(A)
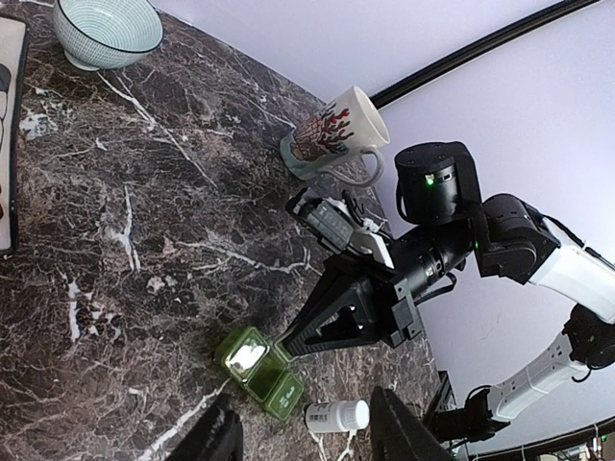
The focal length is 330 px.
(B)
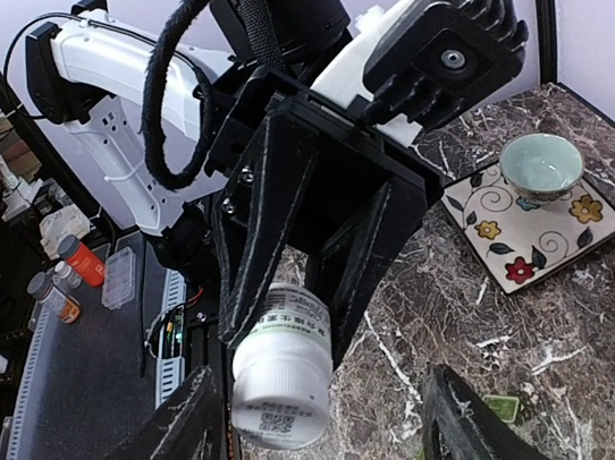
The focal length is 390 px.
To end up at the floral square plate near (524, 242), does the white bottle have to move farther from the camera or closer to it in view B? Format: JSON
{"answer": "farther"}
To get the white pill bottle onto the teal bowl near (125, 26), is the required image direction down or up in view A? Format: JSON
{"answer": "up"}
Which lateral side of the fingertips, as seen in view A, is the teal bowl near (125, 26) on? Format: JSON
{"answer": "left"}
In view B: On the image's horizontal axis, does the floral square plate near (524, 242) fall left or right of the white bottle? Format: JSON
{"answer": "right"}
